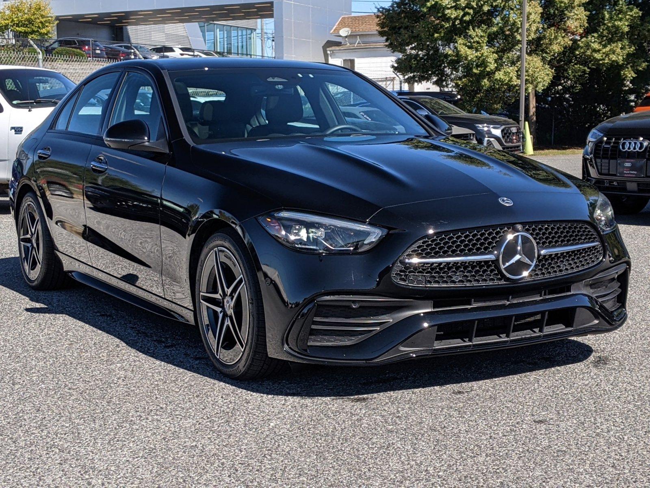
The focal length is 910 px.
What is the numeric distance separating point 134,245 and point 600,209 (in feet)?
8.15

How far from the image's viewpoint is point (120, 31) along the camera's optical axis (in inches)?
2576

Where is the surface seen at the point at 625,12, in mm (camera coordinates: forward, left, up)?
(27531, -9131, 7010)

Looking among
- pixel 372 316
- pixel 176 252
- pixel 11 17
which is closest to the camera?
pixel 372 316

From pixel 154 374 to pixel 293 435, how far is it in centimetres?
115

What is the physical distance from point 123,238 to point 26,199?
1797mm

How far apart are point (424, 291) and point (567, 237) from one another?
0.81 metres

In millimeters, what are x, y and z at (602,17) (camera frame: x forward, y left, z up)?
(27688, -8476, 6901)

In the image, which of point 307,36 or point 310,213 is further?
point 307,36

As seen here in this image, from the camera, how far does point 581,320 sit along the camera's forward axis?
419cm

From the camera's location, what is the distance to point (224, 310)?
4.31 metres

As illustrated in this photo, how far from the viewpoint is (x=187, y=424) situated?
12.5ft

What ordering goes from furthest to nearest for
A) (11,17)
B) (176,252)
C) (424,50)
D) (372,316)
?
(11,17), (424,50), (176,252), (372,316)

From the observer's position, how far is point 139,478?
10.7ft

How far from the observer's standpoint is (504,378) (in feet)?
14.2

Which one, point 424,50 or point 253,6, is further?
point 253,6

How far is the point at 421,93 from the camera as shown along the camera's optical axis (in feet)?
74.2

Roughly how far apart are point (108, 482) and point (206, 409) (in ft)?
2.64

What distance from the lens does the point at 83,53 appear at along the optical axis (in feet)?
149

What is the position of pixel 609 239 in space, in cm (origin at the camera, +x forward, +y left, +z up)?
(439, -138, 2)

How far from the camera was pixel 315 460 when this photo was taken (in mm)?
3387

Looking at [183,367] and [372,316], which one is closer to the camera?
[372,316]

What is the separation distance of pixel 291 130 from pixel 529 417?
2187 millimetres
